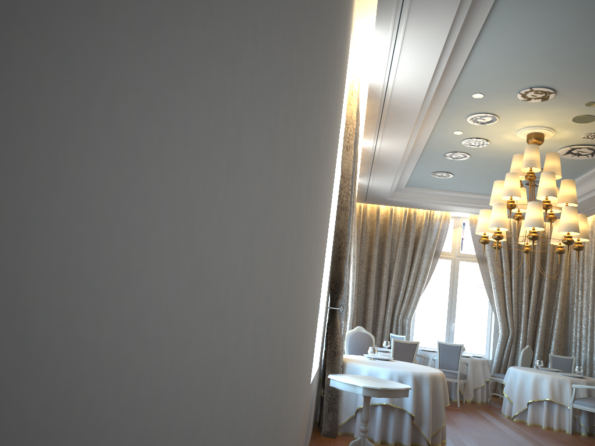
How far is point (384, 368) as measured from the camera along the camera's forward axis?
19.6ft

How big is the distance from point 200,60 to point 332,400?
5758 mm

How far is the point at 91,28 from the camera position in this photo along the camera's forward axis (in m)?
0.40

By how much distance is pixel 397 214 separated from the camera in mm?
12563

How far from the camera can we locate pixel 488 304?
481 inches

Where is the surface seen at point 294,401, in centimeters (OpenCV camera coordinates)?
(-1, 100, 287)

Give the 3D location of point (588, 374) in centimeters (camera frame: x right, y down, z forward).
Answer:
(590, 308, 1043)

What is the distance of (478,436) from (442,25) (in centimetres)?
528

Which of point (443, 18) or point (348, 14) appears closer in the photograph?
point (348, 14)

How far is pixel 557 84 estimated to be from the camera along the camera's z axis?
6.01m

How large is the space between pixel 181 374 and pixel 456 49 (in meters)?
5.42

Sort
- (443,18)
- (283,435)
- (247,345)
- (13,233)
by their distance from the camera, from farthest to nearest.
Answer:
(443,18), (283,435), (247,345), (13,233)

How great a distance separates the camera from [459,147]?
851 cm

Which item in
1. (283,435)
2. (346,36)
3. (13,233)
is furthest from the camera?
(346,36)

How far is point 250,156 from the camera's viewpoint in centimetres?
103

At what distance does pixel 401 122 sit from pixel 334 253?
7.19ft

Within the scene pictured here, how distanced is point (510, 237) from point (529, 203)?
5894mm

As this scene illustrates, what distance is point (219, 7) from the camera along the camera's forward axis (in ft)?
2.37

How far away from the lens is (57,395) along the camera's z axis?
41 cm

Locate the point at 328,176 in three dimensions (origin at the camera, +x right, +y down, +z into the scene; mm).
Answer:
(226, -335, 3738)

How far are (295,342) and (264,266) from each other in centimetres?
125

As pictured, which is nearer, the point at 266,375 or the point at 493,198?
the point at 266,375

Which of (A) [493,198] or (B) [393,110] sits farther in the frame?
(A) [493,198]
